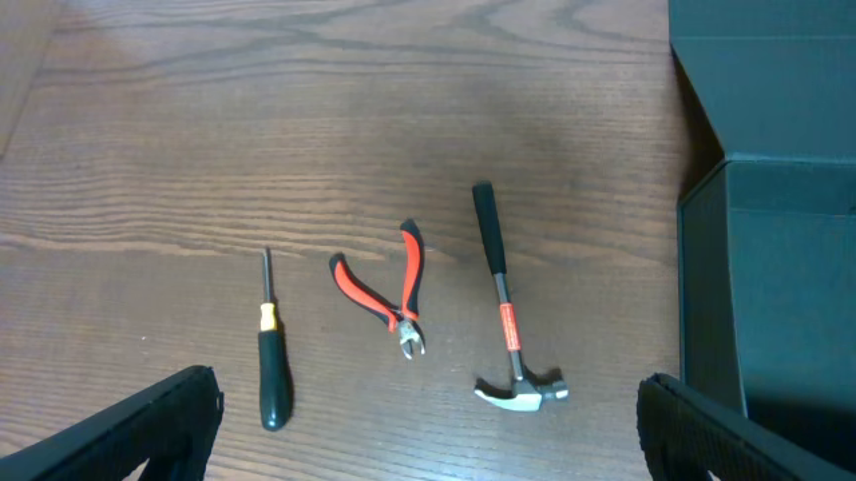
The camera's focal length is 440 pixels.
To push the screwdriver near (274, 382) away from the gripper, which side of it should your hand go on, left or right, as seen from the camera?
Right.
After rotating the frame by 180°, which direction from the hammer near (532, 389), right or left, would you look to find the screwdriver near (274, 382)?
Right.
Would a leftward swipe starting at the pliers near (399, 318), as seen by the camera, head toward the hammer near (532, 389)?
No.
